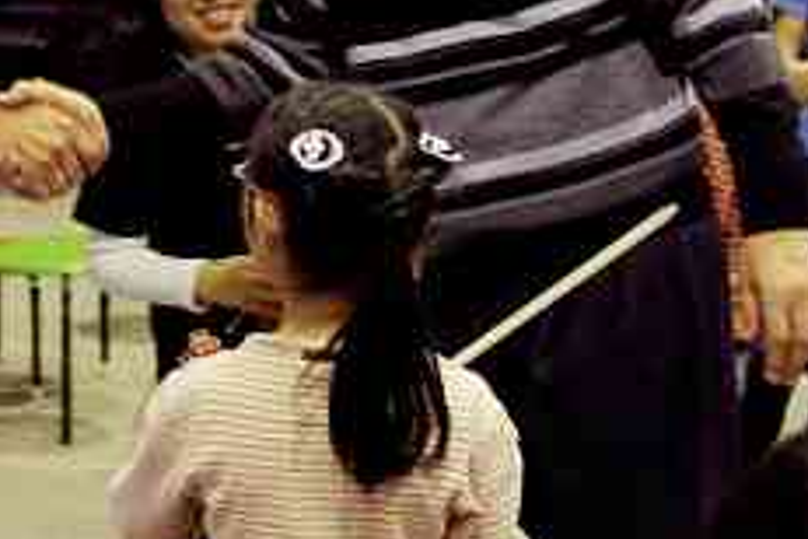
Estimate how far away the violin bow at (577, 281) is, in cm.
247.5
